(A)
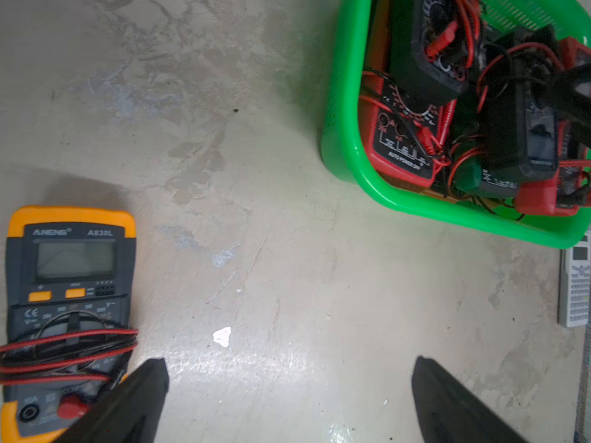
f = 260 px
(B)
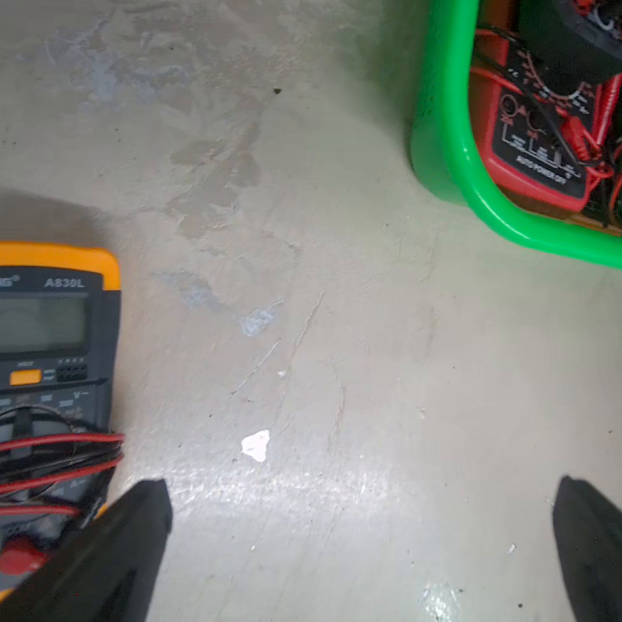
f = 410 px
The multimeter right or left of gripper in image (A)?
Left
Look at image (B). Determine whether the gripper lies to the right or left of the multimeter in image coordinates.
Right
